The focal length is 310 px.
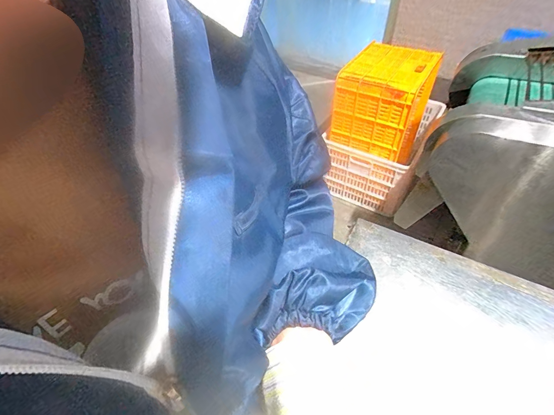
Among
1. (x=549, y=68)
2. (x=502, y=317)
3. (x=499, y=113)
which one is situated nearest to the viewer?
(x=502, y=317)

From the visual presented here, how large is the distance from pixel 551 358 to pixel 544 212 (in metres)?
0.49

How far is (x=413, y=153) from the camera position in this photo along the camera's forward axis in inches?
67.95

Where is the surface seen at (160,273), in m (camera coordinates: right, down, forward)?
(-0.045, 0.026, 0.120)

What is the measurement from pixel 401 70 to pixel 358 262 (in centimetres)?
121.2

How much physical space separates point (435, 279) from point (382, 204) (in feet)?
3.50

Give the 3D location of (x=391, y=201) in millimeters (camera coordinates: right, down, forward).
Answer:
(512, -26, 1391)

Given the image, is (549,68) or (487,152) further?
(549,68)

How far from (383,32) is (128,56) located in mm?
2775

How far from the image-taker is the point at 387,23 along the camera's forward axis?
236.0cm

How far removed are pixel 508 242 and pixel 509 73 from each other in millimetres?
516

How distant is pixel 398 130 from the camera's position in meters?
1.18

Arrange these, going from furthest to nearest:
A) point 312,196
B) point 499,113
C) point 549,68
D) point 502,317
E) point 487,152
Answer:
point 549,68, point 499,113, point 487,152, point 502,317, point 312,196

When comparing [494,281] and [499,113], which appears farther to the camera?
[499,113]

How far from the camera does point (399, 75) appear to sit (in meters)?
1.25

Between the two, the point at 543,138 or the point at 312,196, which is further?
the point at 543,138

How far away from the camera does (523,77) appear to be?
84.8cm

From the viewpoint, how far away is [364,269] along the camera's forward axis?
28.7 centimetres

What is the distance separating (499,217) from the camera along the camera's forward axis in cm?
74.1

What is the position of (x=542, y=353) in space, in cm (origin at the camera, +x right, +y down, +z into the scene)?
(28.7, 15.8, 33.5)

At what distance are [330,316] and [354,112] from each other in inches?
44.19

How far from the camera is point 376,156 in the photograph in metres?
1.31

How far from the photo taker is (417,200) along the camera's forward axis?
4.236ft
